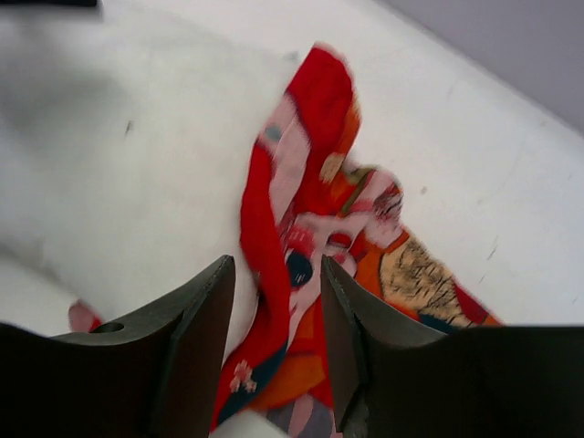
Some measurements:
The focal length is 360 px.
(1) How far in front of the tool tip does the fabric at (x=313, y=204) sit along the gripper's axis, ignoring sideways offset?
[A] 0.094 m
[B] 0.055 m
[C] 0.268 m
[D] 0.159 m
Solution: D
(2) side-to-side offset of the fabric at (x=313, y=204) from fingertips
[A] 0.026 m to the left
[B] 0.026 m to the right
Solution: B
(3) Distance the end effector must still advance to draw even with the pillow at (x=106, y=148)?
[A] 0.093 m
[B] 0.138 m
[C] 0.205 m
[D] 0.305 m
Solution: B
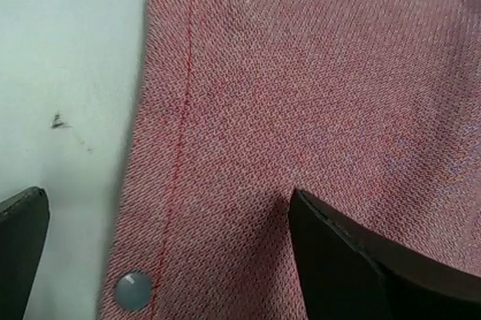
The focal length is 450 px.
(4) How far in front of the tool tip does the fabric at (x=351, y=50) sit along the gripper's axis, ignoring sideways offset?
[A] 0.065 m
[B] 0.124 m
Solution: A
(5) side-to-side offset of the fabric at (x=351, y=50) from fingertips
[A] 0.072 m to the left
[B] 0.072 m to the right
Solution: B
